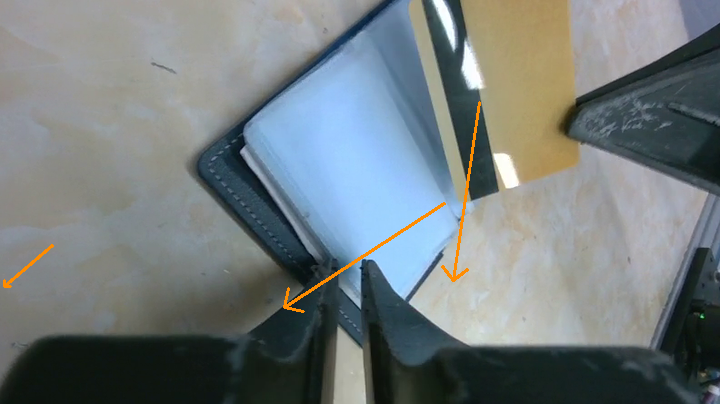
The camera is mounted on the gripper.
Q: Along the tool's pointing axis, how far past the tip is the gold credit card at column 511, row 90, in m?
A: 0.052 m
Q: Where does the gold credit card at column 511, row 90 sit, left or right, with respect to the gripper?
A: right
